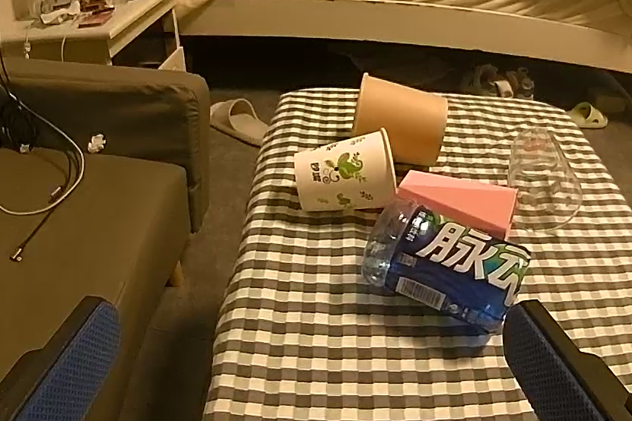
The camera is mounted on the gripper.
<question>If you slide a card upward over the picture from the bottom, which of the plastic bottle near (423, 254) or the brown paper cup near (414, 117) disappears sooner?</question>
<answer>The plastic bottle.</answer>
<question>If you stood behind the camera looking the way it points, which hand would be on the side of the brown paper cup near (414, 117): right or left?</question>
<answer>Right.</answer>
